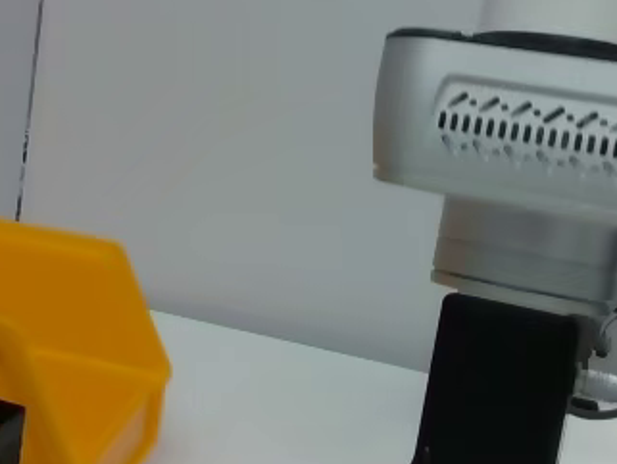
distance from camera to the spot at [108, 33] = 84.2 centimeters
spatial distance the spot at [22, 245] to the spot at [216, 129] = 29.8 centimeters
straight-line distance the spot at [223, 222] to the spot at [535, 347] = 52.0 centimeters
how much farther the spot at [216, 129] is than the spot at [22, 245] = 27.6 centimeters
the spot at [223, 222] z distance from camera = 86.1 centimeters
